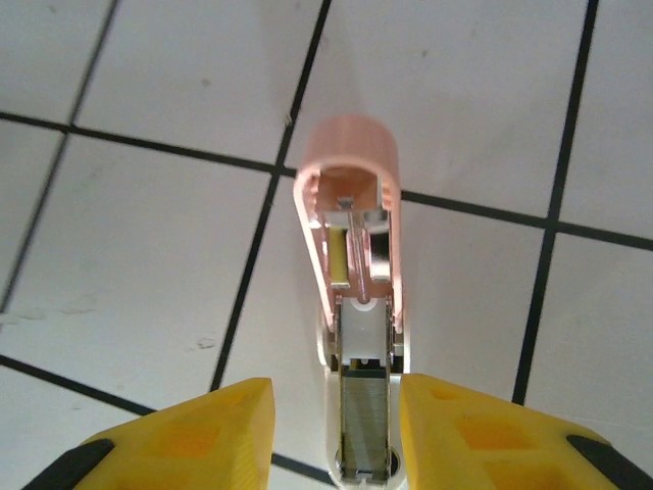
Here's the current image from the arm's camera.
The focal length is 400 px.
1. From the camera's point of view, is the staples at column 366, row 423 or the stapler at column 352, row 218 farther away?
The staples.
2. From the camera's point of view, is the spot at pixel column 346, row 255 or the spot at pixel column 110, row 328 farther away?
The spot at pixel column 110, row 328.
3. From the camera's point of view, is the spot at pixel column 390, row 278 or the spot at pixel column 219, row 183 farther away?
The spot at pixel column 219, row 183.
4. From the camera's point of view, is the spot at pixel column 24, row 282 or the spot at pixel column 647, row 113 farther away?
The spot at pixel column 24, row 282.
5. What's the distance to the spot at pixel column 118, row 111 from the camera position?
~17.3 cm.
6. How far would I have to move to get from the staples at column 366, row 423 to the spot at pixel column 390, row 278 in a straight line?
~4.6 cm.
